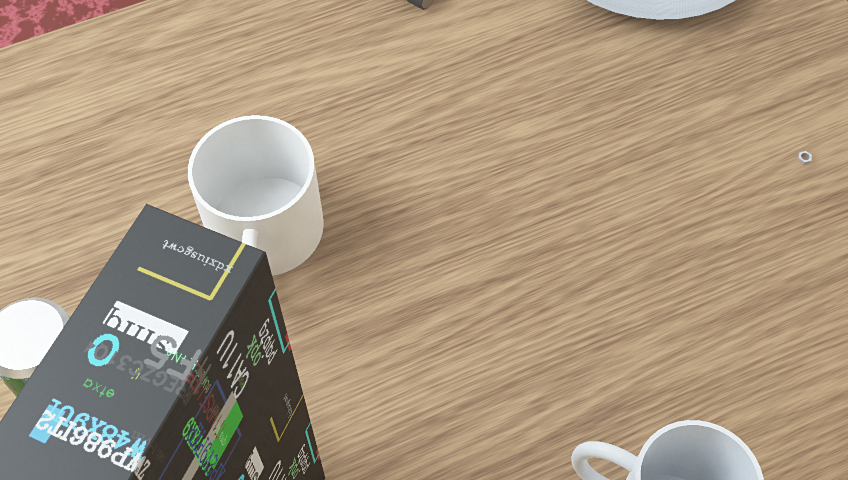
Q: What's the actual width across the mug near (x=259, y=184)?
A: ~8.5 cm
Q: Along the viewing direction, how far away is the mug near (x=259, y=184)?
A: ~85.7 cm
